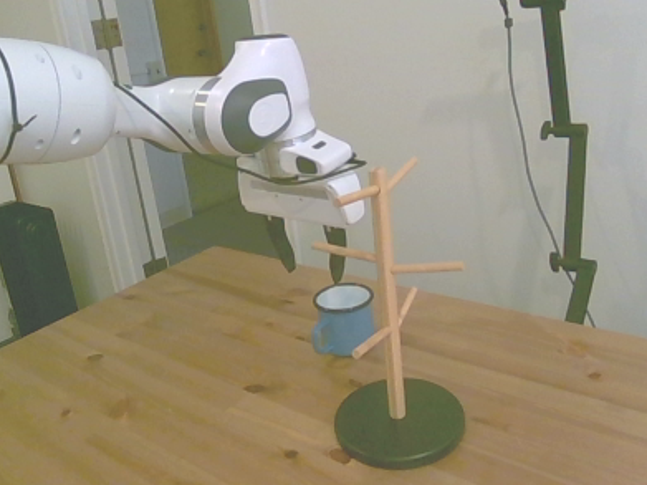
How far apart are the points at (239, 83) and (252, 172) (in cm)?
19.9
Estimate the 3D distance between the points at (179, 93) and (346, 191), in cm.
23.7
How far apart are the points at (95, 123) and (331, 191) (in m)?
0.337
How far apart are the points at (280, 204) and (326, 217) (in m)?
0.080
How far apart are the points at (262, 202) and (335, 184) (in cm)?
15.3
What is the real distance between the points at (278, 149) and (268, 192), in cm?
9.9
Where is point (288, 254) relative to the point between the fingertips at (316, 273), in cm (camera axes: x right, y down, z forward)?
-4.1, -2.7, 1.1
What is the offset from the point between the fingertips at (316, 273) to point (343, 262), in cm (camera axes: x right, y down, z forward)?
3.7, -2.2, -3.8
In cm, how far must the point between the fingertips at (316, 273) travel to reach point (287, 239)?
6.6
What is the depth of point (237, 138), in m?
0.739
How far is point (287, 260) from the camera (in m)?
0.957
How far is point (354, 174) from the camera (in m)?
0.839
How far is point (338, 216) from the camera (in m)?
0.842
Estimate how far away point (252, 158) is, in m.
0.924
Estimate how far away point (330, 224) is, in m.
0.868
